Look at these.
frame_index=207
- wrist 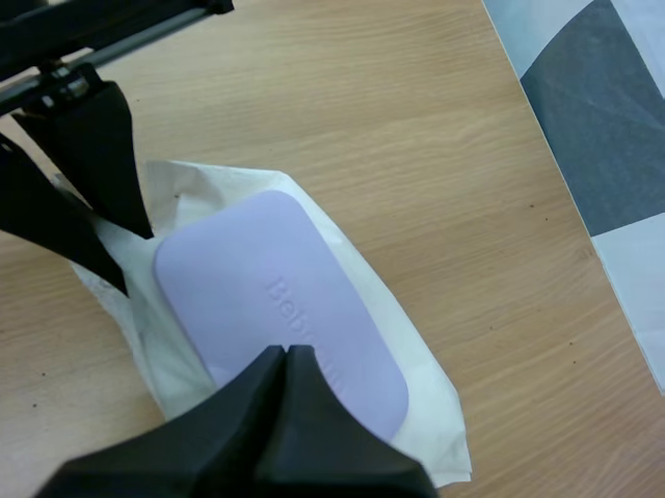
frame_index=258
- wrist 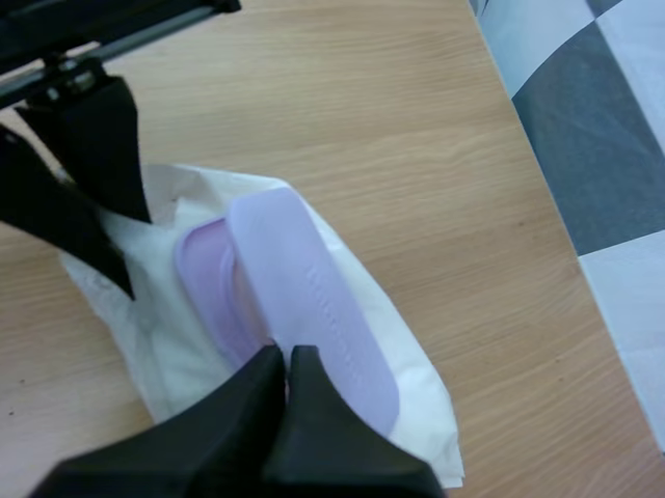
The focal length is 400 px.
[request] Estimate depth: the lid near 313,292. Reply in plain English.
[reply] Along the camera's viewing axis, the lid near 313,292 is 14.5 centimeters out.
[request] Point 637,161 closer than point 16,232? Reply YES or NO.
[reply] NO
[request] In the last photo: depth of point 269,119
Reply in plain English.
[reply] The distance between the lens and point 269,119 is 26.4 centimeters.
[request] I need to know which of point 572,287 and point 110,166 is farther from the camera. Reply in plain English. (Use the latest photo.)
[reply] In terms of distance to the camera, between point 572,287 and point 110,166 the larger belongs to point 572,287.
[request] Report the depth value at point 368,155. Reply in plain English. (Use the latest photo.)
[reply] In camera coordinates, point 368,155 has a depth of 28.1 centimeters.
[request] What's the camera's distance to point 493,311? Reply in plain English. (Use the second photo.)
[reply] Point 493,311 appears at a camera distance of 28.1 centimeters.
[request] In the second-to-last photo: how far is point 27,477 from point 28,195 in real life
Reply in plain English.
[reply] The straight-line distance between point 28,195 and point 27,477 is 14.4 centimeters.
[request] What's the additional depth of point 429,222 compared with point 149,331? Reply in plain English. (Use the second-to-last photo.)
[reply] Point 429,222 is more remote from the camera than point 149,331 by 14.1 centimeters.
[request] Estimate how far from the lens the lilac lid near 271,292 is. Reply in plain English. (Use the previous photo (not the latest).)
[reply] As far as I can tell, the lilac lid near 271,292 is 13.6 centimeters from the camera.
